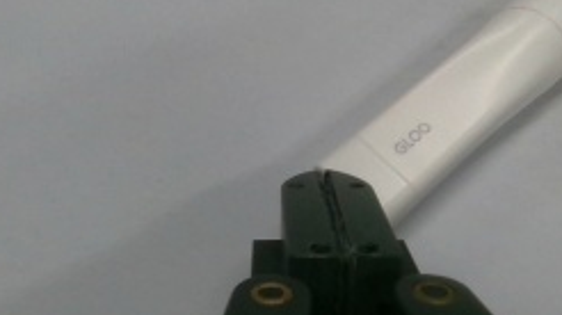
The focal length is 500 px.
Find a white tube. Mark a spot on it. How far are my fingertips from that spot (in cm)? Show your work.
Where the fingertips would meet: at (314, 218), depth ~ 11.4 cm
White tube: at (474, 101), depth ~ 9.9 cm
Forward = object depth - fingertip depth = 9.9 - 11.4 = -1.5 cm
Right of the fingertips ~ 3.1 cm
Down from the fingertips ~ -2.4 cm
Total distance = sqrt(forward**2 + right**2 + down**2) = sqrt((-1.5)**2 + 3.1**2 + (-2.4)**2) = 4.2 cm
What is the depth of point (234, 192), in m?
0.126
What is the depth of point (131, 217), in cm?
12.2
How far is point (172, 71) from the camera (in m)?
0.141
